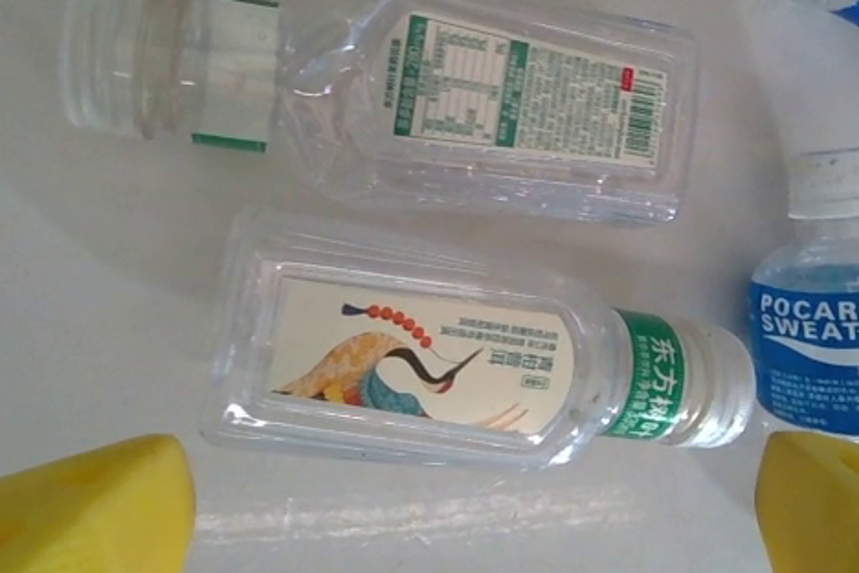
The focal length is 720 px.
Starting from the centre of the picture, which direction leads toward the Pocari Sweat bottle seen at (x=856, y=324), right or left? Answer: Right.
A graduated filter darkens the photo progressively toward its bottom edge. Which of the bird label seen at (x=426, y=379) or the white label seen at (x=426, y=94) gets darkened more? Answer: The bird label.
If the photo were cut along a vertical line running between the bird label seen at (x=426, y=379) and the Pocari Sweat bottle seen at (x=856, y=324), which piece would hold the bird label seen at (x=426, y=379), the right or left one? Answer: Left.
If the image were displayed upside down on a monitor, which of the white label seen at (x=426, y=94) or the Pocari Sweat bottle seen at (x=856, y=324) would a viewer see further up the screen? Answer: The Pocari Sweat bottle.
